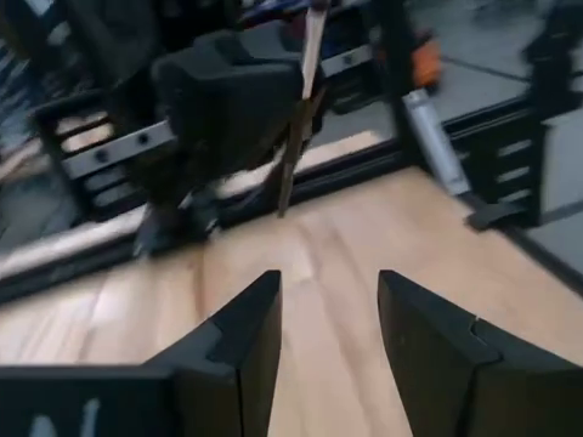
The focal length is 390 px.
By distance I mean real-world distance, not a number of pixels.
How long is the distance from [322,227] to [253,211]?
0.369 feet

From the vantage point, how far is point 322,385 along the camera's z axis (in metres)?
0.311

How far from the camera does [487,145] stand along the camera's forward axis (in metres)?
0.565

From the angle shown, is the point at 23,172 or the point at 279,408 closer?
the point at 279,408

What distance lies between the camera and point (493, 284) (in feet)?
1.140

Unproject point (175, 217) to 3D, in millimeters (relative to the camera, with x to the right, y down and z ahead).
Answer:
(-167, -1, 568)

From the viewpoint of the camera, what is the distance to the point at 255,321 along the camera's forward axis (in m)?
0.074

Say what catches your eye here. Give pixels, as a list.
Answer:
- slim stick (295,134)

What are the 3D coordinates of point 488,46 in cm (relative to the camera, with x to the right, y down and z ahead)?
(175.8, -152.9, 346.5)

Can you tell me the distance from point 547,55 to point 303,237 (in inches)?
16.73

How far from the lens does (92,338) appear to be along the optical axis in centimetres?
44.4

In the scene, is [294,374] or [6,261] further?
[6,261]

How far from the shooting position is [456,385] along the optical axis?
0.064 meters

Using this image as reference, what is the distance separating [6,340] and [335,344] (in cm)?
42.2

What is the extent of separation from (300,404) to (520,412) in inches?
11.05

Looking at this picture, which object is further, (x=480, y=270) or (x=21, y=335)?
(x=21, y=335)

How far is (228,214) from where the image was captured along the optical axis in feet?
1.834

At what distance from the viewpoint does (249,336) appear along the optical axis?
0.068 m
